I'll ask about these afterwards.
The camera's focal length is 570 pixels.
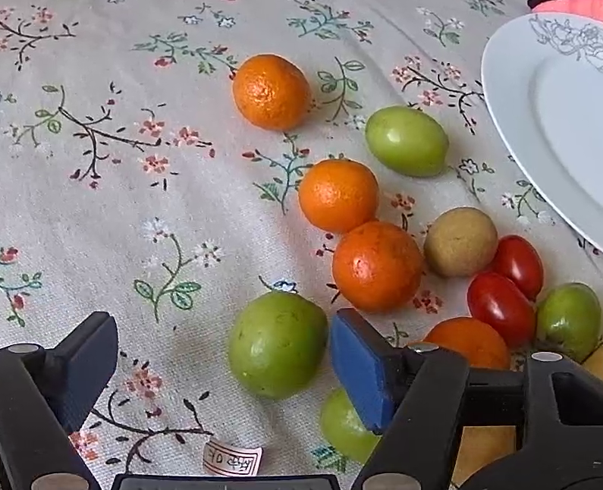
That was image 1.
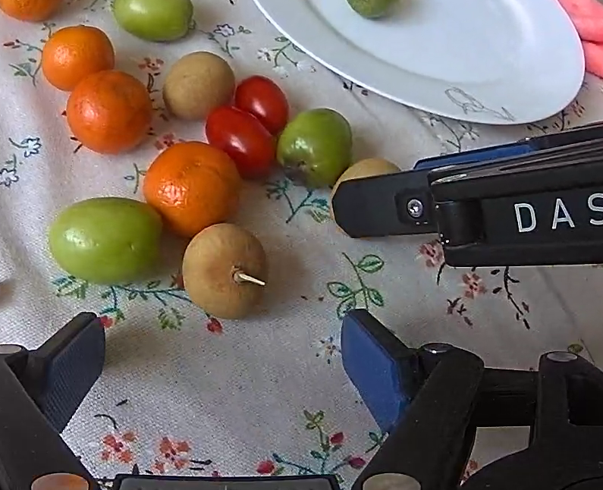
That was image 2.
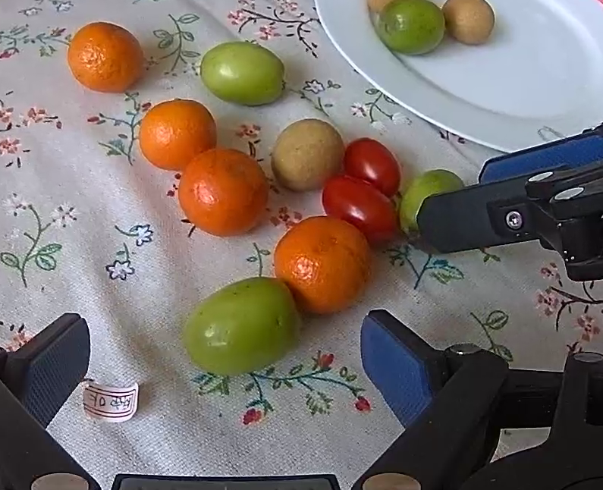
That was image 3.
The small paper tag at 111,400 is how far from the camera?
0.163 m
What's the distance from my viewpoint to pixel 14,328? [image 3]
0.171 m
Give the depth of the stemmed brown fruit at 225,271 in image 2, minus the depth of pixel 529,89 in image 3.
-0.109 m
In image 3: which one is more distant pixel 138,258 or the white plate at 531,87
the white plate at 531,87
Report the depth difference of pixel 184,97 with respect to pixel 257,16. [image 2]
-0.060 m
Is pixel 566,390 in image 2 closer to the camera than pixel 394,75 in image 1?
yes
